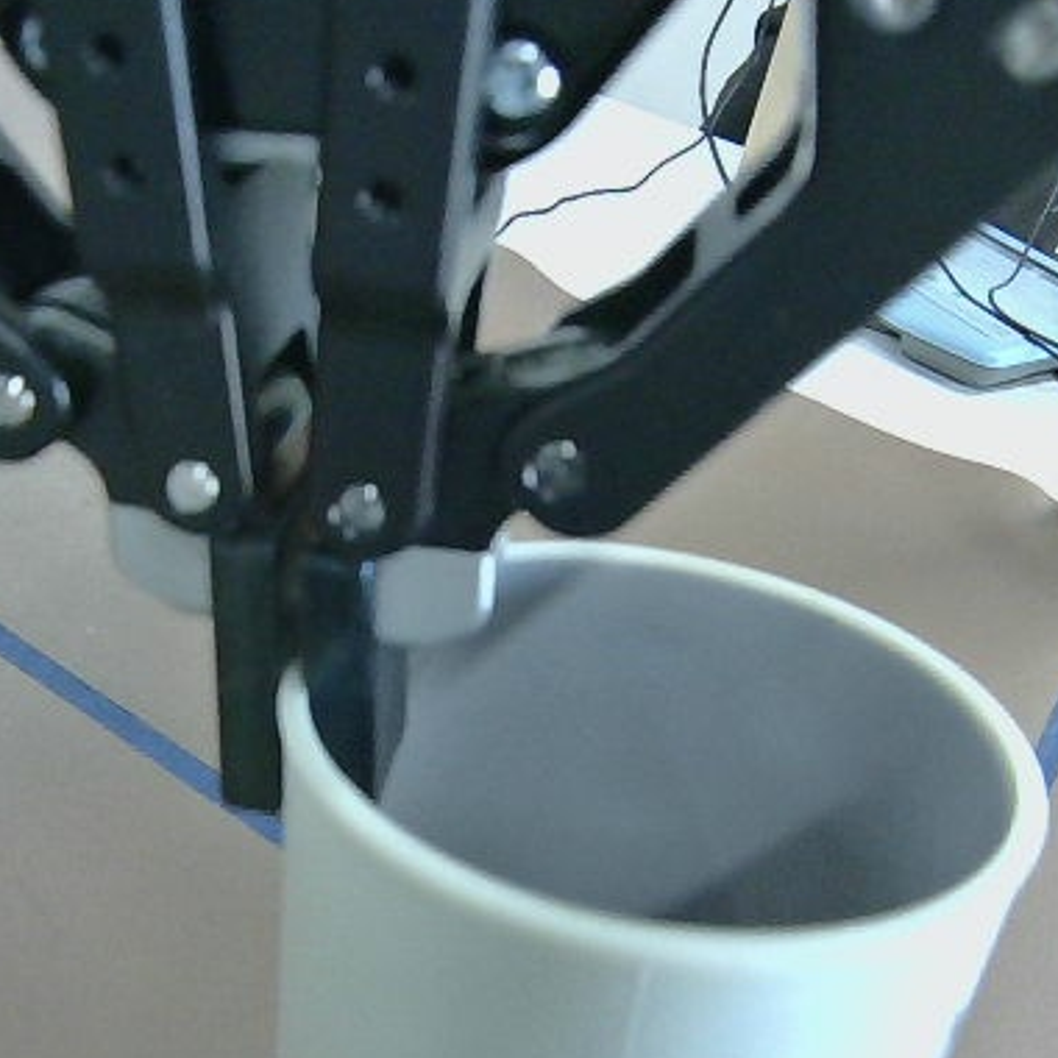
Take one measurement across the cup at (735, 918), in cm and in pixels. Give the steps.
Actual size ≈ 7.0 cm
Edges: (285, 918), (1003, 918)
Size in the image = 1003 - 285 = 718 px
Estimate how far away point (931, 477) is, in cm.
60.0
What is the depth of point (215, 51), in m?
0.10
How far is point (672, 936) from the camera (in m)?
0.11
